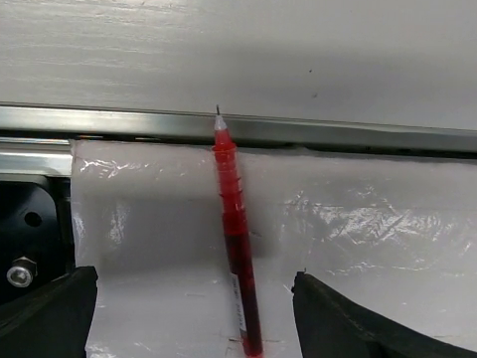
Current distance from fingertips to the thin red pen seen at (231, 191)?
37 mm
